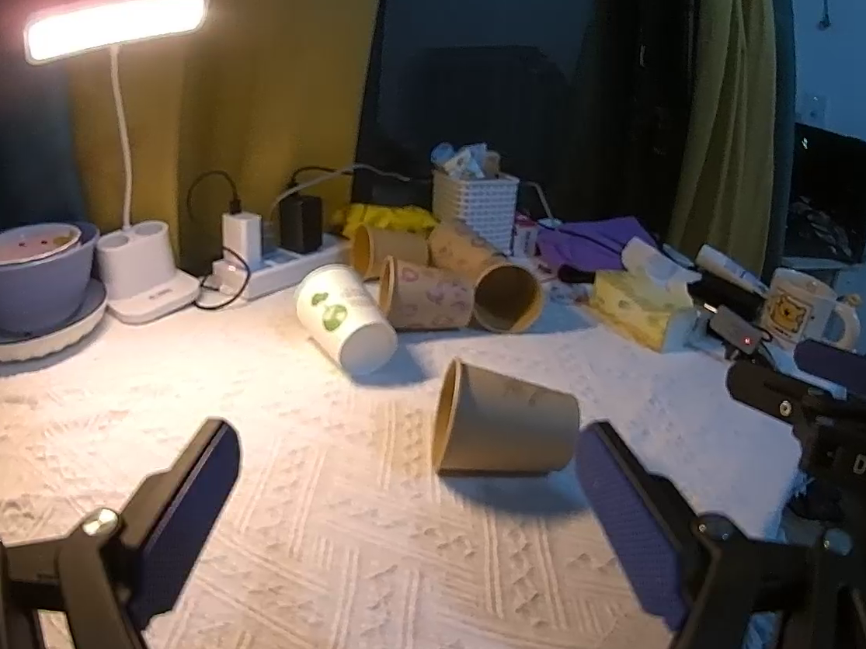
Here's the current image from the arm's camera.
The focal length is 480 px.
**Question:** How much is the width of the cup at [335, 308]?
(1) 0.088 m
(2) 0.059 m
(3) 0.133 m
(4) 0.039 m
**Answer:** (2) 0.059 m

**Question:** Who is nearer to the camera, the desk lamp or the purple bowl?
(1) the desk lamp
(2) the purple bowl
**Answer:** (2) the purple bowl

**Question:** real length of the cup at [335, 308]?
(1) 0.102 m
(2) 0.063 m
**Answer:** (1) 0.102 m

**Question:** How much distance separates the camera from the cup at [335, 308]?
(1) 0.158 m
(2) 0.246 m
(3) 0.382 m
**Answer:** (3) 0.382 m

